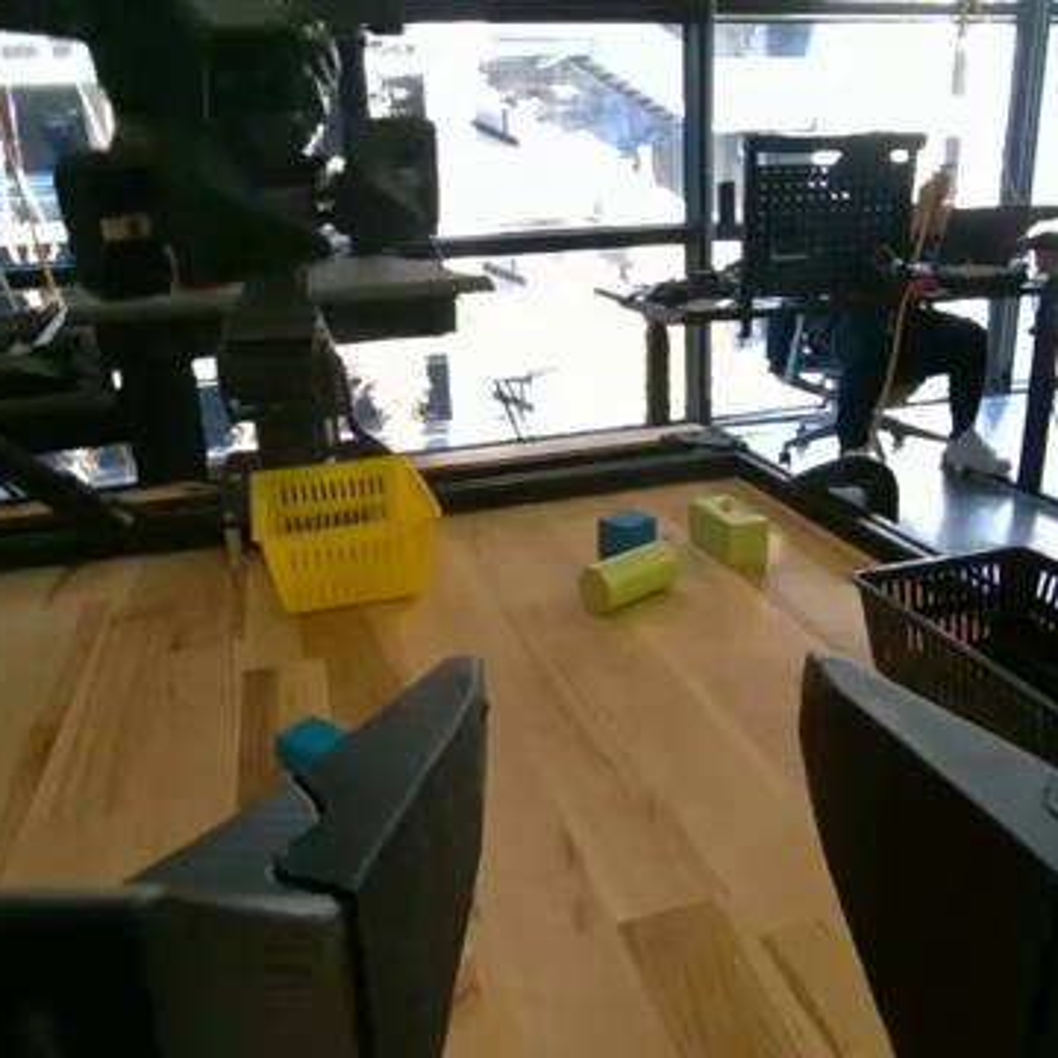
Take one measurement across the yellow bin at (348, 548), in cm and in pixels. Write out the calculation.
True size ≈ 10.2 cm
Edges: (263, 544), (432, 524)
Apparent size = sqrt((432 - 263)^2 + (544 - 524)^2) = 170 px
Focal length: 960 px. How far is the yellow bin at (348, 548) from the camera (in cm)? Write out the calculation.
Distance = focal length * true size / apparent size = 960 * 10.2 / 170 = 57.6 cm
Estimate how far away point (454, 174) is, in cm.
337.8
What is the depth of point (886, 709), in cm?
8.8
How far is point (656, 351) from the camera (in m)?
2.731
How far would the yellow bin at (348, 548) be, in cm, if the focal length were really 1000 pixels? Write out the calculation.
Distance = focal length * true size / apparent size = 1000 * 10.2 / 170 = 60.0 cm
